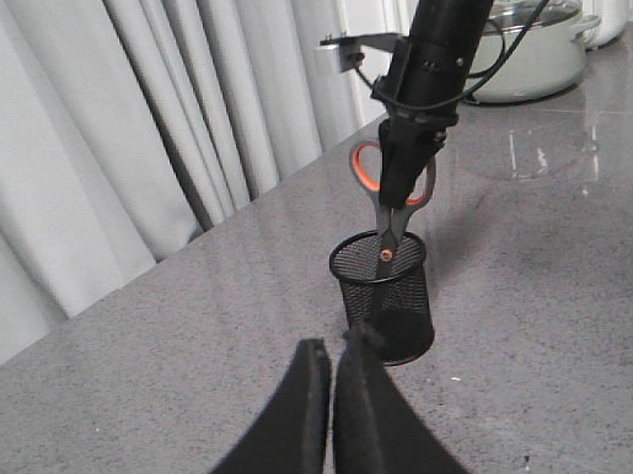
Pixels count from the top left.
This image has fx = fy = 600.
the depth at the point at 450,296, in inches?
25.0
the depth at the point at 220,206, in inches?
35.9
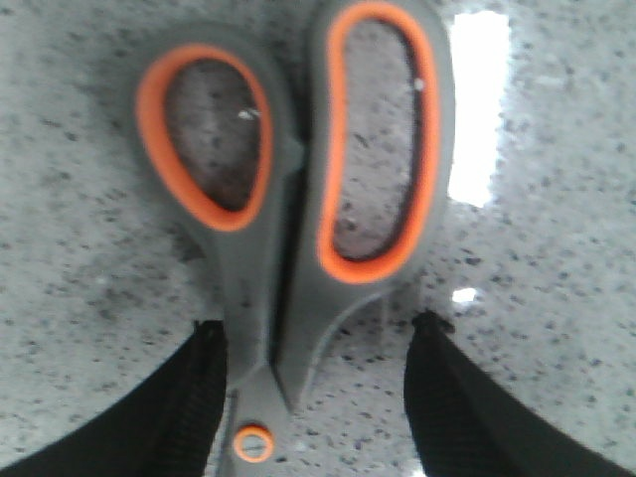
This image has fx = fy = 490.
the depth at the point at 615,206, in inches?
4.7
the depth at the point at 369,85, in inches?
4.6
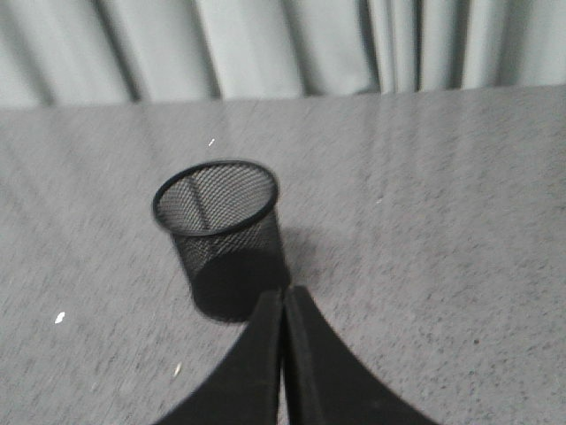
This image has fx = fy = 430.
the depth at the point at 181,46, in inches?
25.6
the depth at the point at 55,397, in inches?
11.7
